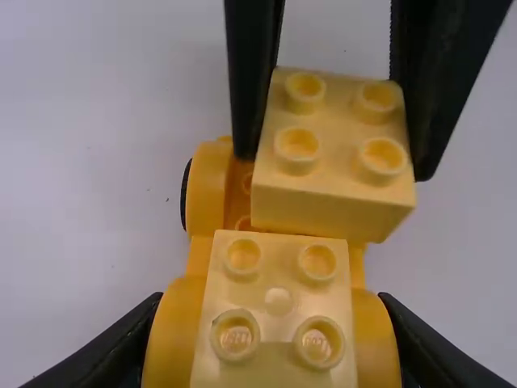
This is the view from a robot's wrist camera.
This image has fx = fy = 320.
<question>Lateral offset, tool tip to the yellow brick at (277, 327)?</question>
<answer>0.2 centimeters to the right</answer>
